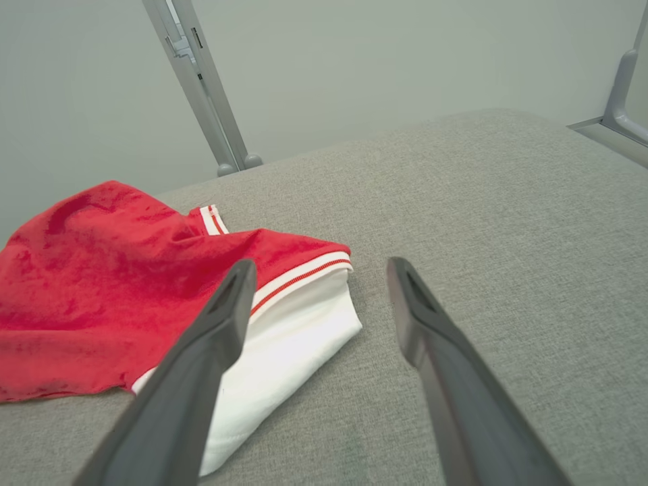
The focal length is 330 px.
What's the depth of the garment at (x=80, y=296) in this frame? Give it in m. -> Around 0.238 meters.
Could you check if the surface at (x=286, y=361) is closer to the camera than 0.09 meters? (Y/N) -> N.
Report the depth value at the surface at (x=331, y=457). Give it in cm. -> Around 17.1 centimeters.
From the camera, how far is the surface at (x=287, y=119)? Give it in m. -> Around 0.692 meters.
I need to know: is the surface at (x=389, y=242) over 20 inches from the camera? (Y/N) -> N.
